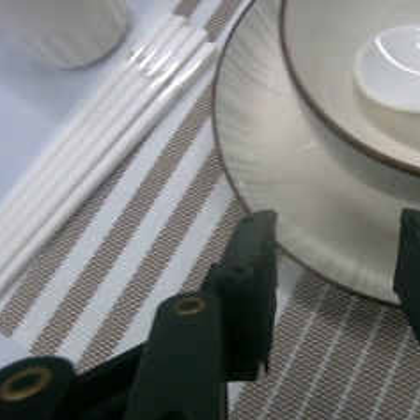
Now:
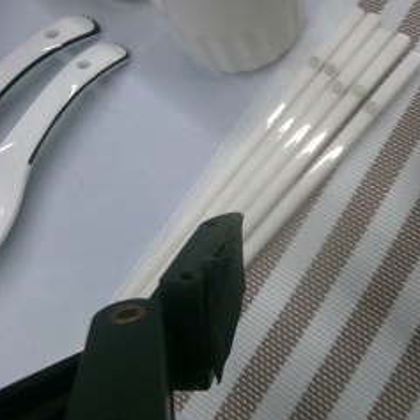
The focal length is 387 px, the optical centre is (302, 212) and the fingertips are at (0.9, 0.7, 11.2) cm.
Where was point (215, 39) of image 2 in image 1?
[38, 40]
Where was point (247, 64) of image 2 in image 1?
[76, 60]
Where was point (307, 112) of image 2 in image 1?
[122, 95]
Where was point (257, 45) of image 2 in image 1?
[78, 43]
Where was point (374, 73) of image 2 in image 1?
[176, 60]
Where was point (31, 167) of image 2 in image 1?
out of view
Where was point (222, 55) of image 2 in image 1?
[51, 53]
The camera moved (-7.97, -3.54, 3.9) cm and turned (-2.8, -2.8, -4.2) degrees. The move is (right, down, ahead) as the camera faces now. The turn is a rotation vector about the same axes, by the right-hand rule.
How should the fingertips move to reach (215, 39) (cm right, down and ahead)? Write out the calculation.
Match in image 1: (38, 40)
Lens distortion: small
With the camera's turn undone = (38, 40) rotated by (2.8, 2.8, 4.2) degrees = (73, 4)
Shift in x = 73 - 215 = -142 px
Pixels from centre = 73 - 302 = -229 px
Depth = (focal length * move right - pixels from centre * move ahead) / shift = (387 * (-7.97) - (-229) * 3.9) / (-142) = (-3084.39 - (-893.1)) / (-142) = -2191.29 / (-142) = 15.4 cm
Right of the camera = (x - centre x) * depth / focal length = (215 - 302) * 15.4 / 387 = -3.5 cm
Down from the camera = (y - centre y) * depth / focal length = (39 - 212) * 15.4 / 387 = -6.9 cm
From the fingertips = (right, down, depth) - fingertips = (-3.5, -6.9, 15.4) - (0.9, 0.7, 11.2) = (-4.4, -7.6, 4.2) cm
Is that point where the fingertips would close? no
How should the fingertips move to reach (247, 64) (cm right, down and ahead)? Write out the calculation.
Match in image 1: (76, 60)
Lens distortion: small
With the camera's turn undone = (76, 60) rotated by (2.8, 2.8, 4.2) degrees = (108, 27)
Shift in x = 108 - 247 = -139 px
Pixels from centre = 108 - 302 = -194 px
Depth = (focal length * move right - pixels from centre * move ahead) / shift = (387 * (-7.97) - (-194) * 3.9) / (-139) = (-3084.39 - (-756.6)) / (-139) = -2327.79 / (-139) = 16.7 cm
Right of the camera = (x - centre x) * depth / focal length = (247 - 302) * 16.7 / 387 = -2.4 cm
Down from the camera = (y - centre y) * depth / focal length = (64 - 212) * 16.7 / 387 = -6.4 cm
From the fingertips = (right, down, depth) - fingertips = (-2.4, -6.4, 16.7) - (0.9, 0.7, 11.2) = (-3.3, -7.1, 5.5) cm
Is that point where the fingertips would close? no
